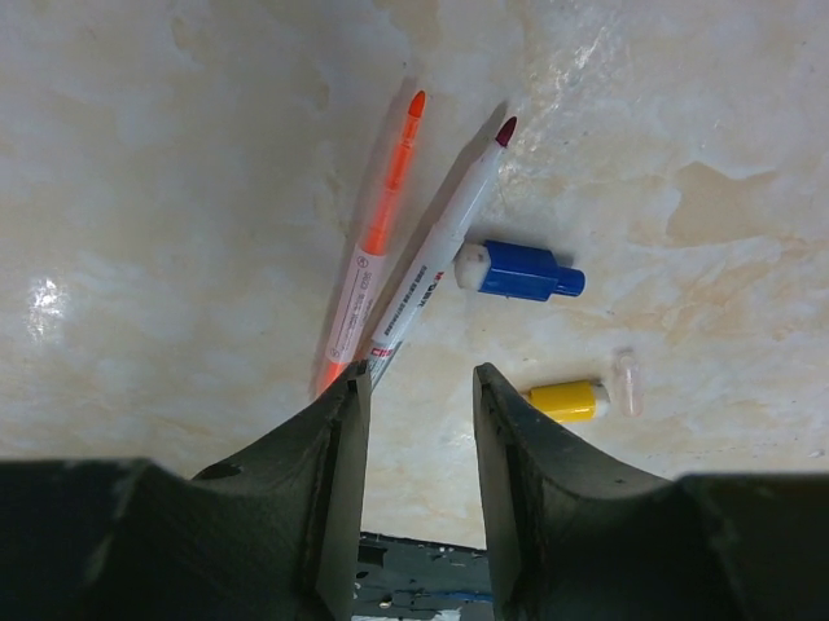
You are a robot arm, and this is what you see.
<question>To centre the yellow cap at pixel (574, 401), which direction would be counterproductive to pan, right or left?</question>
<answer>left</answer>
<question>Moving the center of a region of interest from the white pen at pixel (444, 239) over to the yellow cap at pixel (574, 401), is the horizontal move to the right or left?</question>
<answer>right</answer>
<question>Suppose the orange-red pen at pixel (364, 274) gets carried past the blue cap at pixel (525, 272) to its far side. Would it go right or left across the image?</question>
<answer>right</answer>
